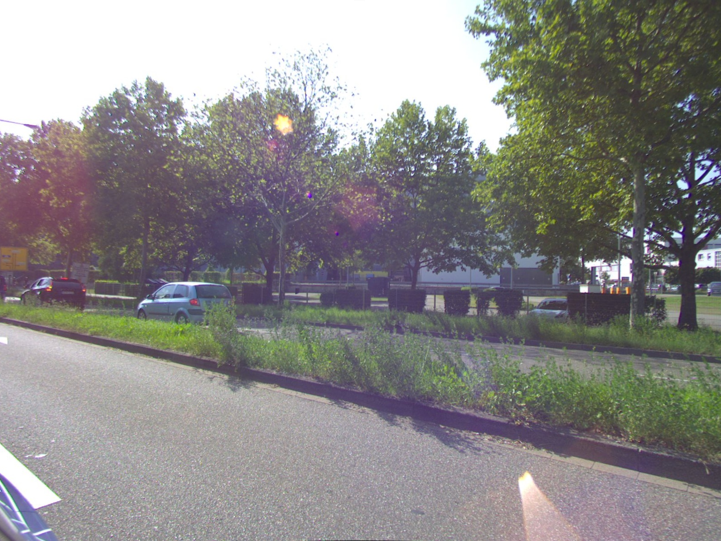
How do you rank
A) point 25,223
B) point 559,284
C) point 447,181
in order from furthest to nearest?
point 559,284, point 25,223, point 447,181

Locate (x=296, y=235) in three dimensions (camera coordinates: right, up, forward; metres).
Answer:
(-4.59, 2.43, 32.14)

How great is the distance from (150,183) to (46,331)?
17.2 m

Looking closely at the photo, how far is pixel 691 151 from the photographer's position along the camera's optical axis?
1207 centimetres

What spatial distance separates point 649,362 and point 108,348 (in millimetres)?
11212

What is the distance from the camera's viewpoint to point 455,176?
86.0 ft

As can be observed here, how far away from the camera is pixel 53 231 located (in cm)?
3668

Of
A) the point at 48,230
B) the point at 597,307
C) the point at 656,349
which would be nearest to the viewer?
the point at 656,349

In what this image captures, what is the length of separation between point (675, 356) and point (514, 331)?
12.0 feet

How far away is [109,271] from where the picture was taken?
2661 inches

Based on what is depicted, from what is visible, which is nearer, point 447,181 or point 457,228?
point 457,228

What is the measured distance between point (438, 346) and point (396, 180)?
19.2 m

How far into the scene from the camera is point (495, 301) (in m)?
22.1

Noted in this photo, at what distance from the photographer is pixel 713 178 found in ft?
58.9

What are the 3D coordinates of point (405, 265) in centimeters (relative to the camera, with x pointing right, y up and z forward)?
(297, 30, 2919)

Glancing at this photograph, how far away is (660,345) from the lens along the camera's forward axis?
1009 cm

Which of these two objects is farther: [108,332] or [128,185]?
[128,185]

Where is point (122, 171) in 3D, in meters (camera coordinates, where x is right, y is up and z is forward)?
(-15.59, 6.35, 29.55)

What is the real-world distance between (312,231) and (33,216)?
2266 cm

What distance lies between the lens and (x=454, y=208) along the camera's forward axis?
26383 millimetres

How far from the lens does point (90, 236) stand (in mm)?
37420

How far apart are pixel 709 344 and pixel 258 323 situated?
9565 millimetres
